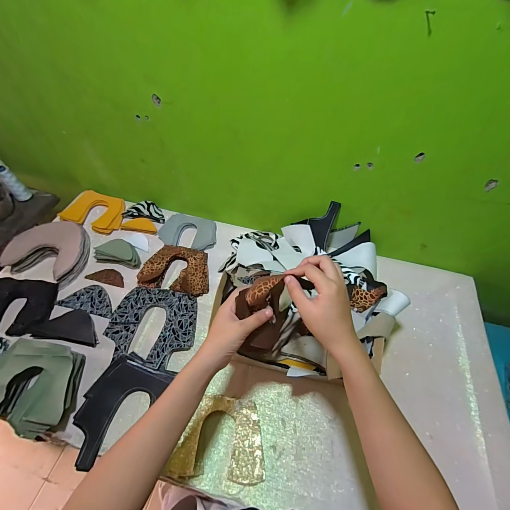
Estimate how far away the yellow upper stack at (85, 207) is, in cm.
81.1
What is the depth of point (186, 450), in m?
0.48
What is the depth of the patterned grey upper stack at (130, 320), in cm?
60.2
